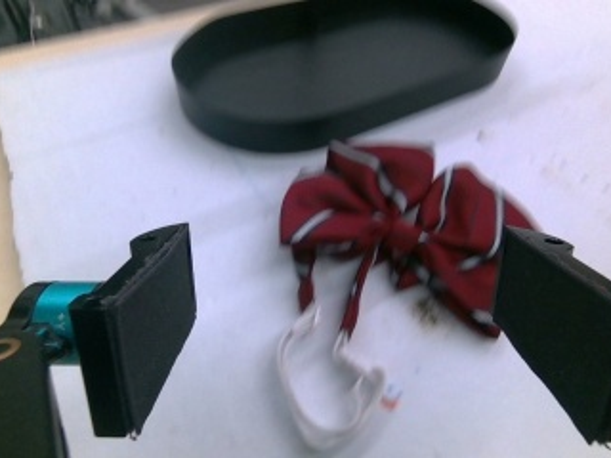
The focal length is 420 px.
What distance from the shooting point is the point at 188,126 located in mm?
301

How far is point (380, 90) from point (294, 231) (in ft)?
0.62

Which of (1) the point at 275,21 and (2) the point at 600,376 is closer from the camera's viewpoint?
(2) the point at 600,376

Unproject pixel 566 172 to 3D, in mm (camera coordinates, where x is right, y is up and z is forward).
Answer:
(183, 40, 290)

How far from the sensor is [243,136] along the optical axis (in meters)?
0.28

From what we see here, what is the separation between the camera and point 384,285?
22.5cm

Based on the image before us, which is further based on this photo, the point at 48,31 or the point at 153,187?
the point at 48,31

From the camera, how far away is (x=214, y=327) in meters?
0.21

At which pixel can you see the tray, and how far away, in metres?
(338,77), 0.349 metres

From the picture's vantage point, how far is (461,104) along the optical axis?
33.5 centimetres

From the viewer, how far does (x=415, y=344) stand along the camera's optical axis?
0.21m

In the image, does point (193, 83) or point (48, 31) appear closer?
point (193, 83)

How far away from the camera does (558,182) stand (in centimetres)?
28.3

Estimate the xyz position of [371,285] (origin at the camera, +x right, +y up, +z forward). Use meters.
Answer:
(0.036, -0.031, 0.225)

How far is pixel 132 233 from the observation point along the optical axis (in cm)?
23.8

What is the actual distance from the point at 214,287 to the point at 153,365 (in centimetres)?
14.2

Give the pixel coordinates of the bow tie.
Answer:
(400, 224)

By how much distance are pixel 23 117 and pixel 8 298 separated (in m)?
0.15

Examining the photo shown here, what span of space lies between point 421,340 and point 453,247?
53 millimetres
